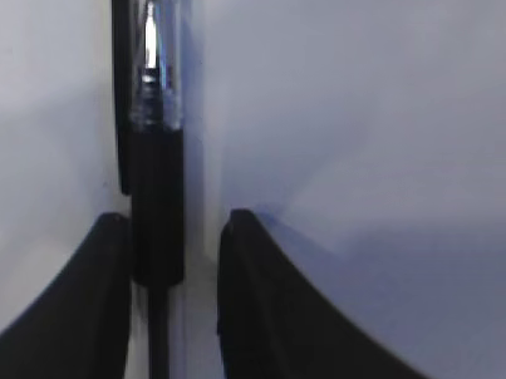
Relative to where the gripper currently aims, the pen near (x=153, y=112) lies 3 mm to the left and 23 mm up.
